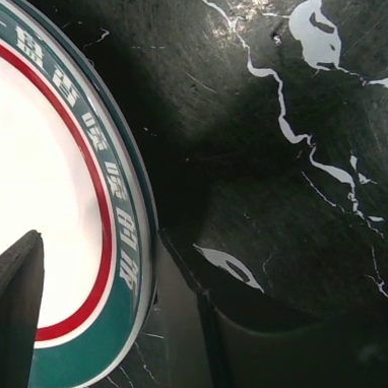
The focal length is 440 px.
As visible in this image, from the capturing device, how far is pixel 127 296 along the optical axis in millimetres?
154

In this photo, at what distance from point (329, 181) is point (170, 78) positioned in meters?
0.063

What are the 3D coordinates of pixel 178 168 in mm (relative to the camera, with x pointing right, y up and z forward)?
(-7, 10, 168)

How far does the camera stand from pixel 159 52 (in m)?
0.152

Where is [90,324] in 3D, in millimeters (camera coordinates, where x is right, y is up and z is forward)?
(-41, -52, 173)

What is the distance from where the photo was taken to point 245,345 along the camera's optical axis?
0.056 m

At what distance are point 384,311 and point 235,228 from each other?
13.4 centimetres

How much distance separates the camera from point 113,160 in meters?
0.133

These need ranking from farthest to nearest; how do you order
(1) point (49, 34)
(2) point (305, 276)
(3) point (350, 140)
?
(2) point (305, 276) → (3) point (350, 140) → (1) point (49, 34)

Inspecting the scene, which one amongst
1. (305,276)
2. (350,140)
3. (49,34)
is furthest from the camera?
(305,276)

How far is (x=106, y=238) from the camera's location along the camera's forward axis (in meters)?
0.160

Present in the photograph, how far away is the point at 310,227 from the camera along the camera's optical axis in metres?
0.161

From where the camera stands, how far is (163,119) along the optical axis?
16.2 centimetres

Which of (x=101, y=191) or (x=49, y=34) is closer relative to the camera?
(x=49, y=34)

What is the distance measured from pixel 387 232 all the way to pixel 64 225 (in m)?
0.114

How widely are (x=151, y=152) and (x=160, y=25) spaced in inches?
1.83

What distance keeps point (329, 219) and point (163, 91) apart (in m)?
0.071

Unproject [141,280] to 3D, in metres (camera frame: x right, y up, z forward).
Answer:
(-0.018, -0.028, 0.145)

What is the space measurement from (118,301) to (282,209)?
0.218 ft

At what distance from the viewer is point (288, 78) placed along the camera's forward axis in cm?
14.3

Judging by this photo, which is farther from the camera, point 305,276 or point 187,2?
point 305,276

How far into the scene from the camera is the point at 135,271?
5.78 inches
